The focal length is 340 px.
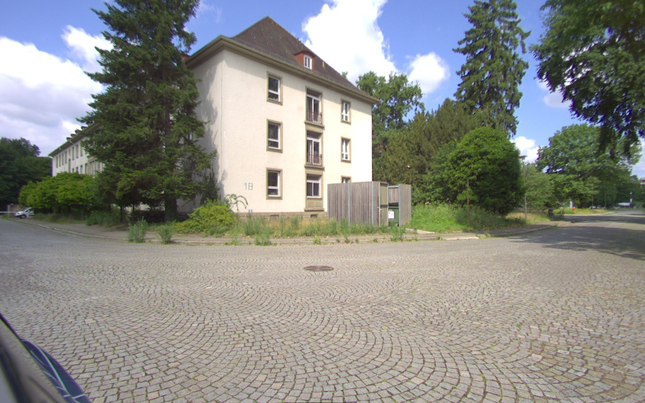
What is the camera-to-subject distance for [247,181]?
23215 mm

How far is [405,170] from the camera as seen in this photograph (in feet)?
115

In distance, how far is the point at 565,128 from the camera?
68.6m

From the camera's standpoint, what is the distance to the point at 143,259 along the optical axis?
9374mm

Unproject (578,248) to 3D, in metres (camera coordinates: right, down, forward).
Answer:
(8.89, 1.59, 11.40)

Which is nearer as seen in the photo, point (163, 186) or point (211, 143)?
point (163, 186)

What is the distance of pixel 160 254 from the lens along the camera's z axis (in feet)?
35.9

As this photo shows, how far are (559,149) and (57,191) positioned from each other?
81.2 metres

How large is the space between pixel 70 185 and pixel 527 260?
3790cm

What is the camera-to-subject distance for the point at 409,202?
20405mm

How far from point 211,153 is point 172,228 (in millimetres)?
6929

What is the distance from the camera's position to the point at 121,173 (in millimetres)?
18274

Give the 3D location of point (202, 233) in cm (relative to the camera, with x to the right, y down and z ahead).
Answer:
(-588, 165, 1717)

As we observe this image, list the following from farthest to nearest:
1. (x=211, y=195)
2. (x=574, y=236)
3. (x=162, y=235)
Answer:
(x=211, y=195), (x=574, y=236), (x=162, y=235)

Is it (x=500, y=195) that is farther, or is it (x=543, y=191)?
(x=543, y=191)

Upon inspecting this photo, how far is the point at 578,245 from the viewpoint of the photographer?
12338 millimetres

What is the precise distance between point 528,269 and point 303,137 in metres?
21.4

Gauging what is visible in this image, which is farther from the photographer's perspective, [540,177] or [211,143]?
[540,177]

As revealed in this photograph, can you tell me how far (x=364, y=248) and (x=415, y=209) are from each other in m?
11.1

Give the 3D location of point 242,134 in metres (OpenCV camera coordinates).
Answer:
(-5.14, -4.37, 23.02)

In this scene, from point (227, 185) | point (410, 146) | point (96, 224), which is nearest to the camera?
point (227, 185)

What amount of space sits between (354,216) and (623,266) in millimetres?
11732

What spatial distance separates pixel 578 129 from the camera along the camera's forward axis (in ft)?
219
